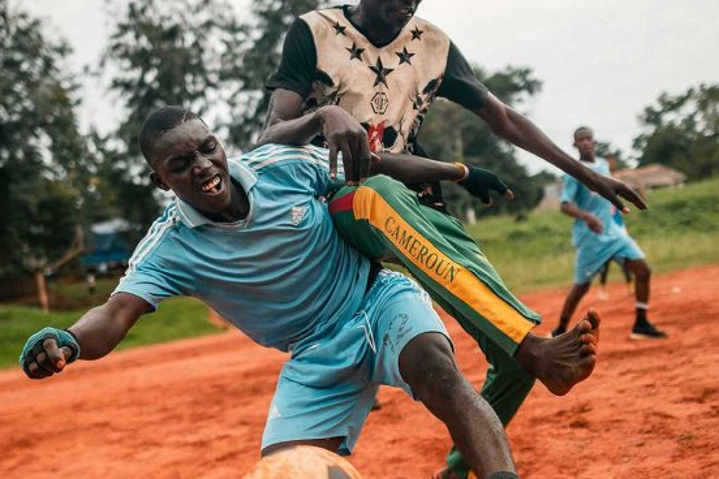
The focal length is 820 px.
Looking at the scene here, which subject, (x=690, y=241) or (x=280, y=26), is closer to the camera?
(x=690, y=241)

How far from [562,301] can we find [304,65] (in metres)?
12.3

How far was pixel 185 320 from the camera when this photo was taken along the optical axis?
24528 mm

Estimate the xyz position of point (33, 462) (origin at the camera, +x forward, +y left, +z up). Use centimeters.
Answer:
(795, 323, -221)

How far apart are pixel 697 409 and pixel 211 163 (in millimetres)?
3826

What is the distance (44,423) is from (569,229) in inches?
856

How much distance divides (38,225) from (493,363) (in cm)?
3179

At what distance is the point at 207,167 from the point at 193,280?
46 cm

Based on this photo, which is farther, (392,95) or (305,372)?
(392,95)

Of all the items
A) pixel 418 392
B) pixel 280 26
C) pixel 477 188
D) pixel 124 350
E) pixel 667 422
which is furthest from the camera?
pixel 280 26

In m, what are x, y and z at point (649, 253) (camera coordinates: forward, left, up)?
(20.68, -7.27, -0.36)

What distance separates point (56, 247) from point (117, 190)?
356 cm

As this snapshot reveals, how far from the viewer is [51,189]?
30.7 m

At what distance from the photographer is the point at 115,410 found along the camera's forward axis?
10.2 meters

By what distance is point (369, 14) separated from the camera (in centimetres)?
355

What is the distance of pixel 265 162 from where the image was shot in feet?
10.4

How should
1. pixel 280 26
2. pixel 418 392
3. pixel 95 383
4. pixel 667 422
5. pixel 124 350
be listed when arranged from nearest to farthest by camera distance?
pixel 418 392 → pixel 667 422 → pixel 95 383 → pixel 124 350 → pixel 280 26

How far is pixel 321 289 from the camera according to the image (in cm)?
312

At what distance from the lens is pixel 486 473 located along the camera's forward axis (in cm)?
244

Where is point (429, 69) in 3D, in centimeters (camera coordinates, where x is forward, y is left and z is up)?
(371, -31, 75)

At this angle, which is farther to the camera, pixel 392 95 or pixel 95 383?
pixel 95 383

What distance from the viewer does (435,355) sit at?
2.66m

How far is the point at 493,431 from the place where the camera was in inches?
99.1
